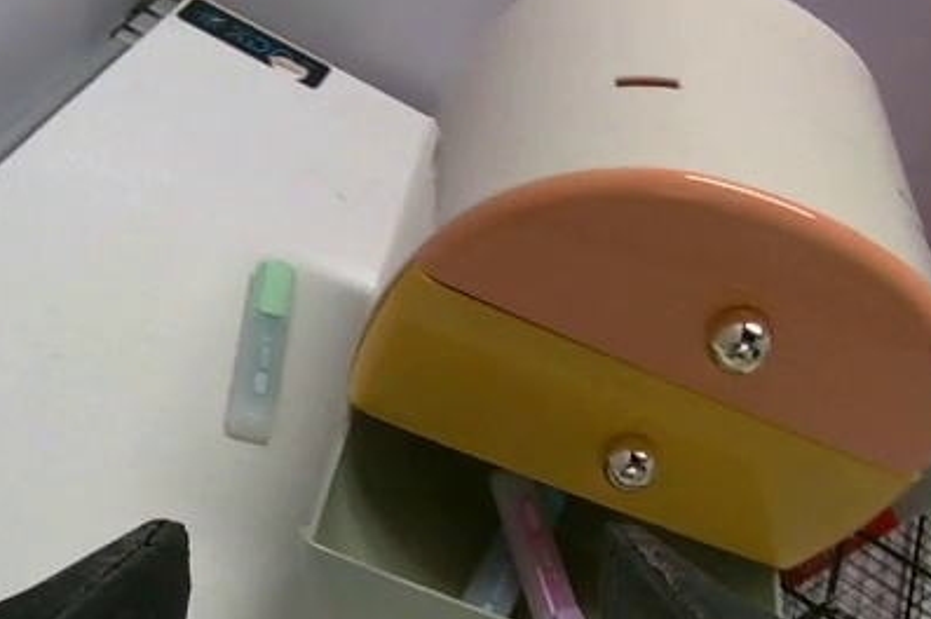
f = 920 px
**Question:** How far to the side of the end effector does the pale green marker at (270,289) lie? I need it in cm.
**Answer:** Looks like 8.2 cm left.

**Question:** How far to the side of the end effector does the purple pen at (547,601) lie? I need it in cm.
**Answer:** Looks like 6.2 cm right.

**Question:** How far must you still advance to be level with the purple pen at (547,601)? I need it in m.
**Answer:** About 0.130 m along the axis.

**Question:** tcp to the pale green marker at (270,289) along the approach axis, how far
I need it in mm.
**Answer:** About 309 mm, forward only.

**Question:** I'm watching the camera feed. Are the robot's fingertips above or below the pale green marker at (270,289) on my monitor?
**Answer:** The robot's fingertips appear below the pale green marker at (270,289) in the picture.

